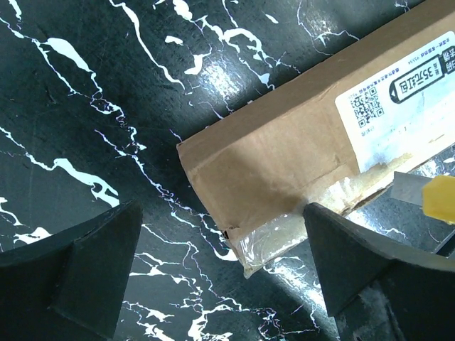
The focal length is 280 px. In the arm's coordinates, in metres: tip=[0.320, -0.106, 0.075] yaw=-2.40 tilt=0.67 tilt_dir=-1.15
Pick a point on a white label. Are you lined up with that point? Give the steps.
White label: at (402, 108)
Going straight down, the gripper lands at: (225, 208)
Error right in the picture ≈ 0.096 m
Error up in the picture ≈ 0.054 m
Picture right, in the arm's axes = (cos(yaw), sin(yaw)) = (cos(-2.40), sin(-2.40)) = (-0.737, -0.675)
Picture up, in the arm's axes = (-sin(yaw), cos(yaw)) = (0.675, -0.737)
Move = error right × picture right + error up × picture up = 0.096 × (-0.737, -0.675) + 0.054 × (0.675, -0.737) = (-0.034, -0.105) m
Goal = tip + move = (0.320, -0.106) + (-0.034, -0.105) = (0.286, -0.211) m
Length of the move = √((-0.034)² + (-0.105)²) = 0.110 m
Lined up (within 0.02 m)? 0.110 ≥ 0.02, so no
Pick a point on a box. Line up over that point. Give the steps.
Box: at (325, 138)
Going straight down, the gripper lands at: (225, 208)
Error right in the picture ≈ 0.052 m
Error up in the picture ≈ 0.038 m
Picture right, in the arm's axes = (cos(yaw), sin(yaw)) = (cos(-2.40), sin(-2.40)) = (-0.737, -0.675)
Picture up, in the arm's axes = (-sin(yaw), cos(yaw)) = (0.675, -0.737)
Move = error right × picture right + error up × picture up = 0.052 × (-0.737, -0.675) + 0.038 × (0.675, -0.737) = (-0.013, -0.063) m
Goal = tip + move = (0.320, -0.106) + (-0.013, -0.063) = (0.307, -0.169) m
Length of the move = √((-0.013)² + (-0.063)²) = 0.064 m
Already lined up (within 0.02 m)? 0.064 ≥ 0.02, so no
